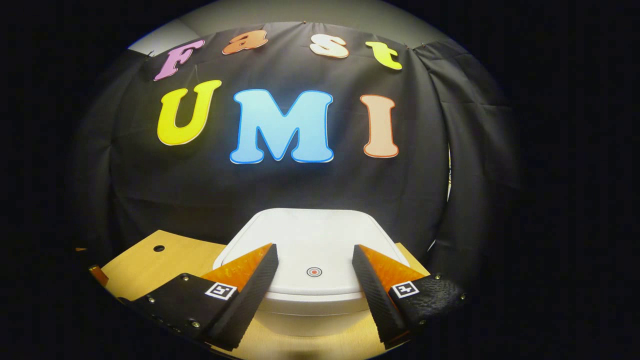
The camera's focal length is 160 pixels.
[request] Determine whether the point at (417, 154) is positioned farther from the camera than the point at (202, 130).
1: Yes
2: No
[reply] 1
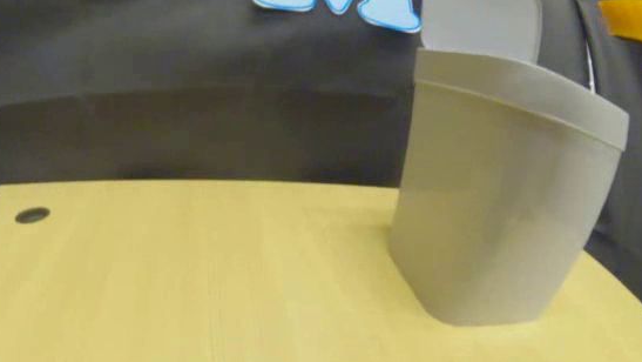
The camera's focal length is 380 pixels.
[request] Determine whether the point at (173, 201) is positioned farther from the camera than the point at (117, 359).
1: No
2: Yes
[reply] 2
